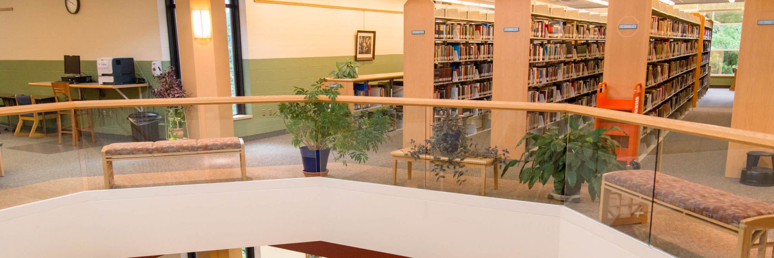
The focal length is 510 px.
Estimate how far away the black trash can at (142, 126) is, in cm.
466.8
